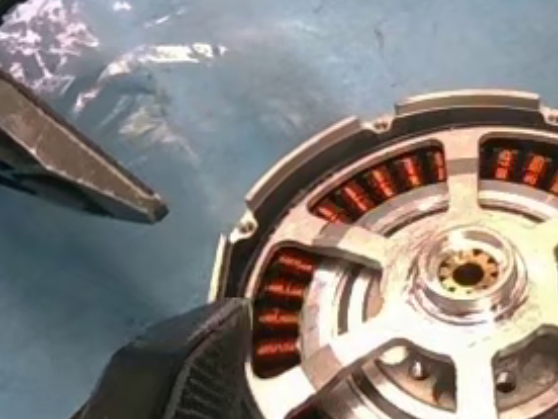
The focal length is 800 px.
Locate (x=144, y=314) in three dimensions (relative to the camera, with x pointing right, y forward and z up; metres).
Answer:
(-0.029, 0.181, -0.023)

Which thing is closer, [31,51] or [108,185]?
[108,185]

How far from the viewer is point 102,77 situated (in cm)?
23.1

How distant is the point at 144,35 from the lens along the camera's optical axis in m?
0.24

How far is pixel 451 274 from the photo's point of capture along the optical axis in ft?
0.43

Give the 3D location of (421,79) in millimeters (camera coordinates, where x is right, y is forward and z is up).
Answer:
(37, 207, 34)

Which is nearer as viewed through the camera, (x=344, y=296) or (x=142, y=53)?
(x=344, y=296)

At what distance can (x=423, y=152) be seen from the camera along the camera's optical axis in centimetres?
15.0

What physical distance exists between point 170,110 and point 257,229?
0.08 m

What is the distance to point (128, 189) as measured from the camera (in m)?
0.13

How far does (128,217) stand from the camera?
0.13 m

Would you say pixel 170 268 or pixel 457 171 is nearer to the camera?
pixel 457 171

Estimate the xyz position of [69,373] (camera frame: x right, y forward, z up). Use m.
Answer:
(-0.044, 0.176, -0.035)

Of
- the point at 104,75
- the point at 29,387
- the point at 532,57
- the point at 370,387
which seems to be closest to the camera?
the point at 370,387

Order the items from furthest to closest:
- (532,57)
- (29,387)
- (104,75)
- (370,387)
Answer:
(104,75) → (532,57) → (29,387) → (370,387)

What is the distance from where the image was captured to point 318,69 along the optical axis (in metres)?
0.22

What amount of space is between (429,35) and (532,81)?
0.106ft

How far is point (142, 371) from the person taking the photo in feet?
0.27

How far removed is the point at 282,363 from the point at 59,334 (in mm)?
69

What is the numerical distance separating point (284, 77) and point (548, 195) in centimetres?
9.7

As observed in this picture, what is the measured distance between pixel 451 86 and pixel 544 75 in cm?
2.4

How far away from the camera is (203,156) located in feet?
0.68

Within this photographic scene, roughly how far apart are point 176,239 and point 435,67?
0.263 feet
